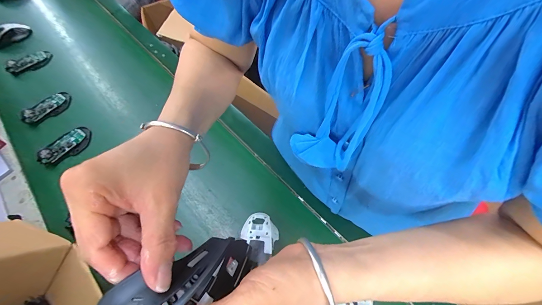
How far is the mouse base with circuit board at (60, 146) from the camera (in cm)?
60.1
